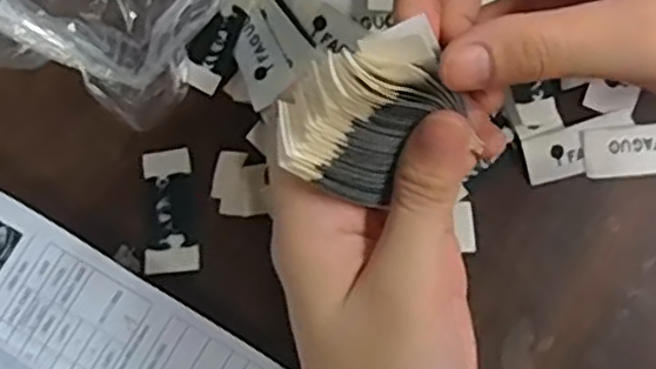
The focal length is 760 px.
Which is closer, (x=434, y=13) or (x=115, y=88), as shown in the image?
(x=434, y=13)

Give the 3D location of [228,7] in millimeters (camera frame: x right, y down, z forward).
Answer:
(-39, -72, 303)

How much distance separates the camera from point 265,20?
295 millimetres

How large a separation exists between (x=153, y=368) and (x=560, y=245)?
0.507ft

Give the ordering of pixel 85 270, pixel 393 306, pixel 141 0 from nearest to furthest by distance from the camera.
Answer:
pixel 393 306 < pixel 85 270 < pixel 141 0

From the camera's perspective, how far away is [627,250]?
0.288m

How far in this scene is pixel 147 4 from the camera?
0.313m

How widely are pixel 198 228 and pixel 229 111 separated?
0.155 ft

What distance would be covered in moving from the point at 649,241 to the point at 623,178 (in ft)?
0.085

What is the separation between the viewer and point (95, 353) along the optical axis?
278 millimetres

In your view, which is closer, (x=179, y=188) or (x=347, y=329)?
(x=347, y=329)

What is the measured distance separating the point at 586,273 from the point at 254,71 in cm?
15.0

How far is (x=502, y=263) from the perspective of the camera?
28.9 cm

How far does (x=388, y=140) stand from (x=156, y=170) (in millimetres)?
126

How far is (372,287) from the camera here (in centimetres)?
21.0

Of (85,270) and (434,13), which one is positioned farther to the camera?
(85,270)

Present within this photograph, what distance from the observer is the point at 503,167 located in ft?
0.956

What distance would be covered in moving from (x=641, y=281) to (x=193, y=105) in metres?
0.189

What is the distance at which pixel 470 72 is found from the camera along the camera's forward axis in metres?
0.192

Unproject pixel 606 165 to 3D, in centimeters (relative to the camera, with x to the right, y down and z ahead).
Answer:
(10.9, -0.8, 28.8)

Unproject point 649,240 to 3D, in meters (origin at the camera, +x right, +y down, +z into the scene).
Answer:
(0.124, 0.021, 0.287)

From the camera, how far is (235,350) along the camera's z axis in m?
0.278

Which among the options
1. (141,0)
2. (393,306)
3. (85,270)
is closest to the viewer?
(393,306)
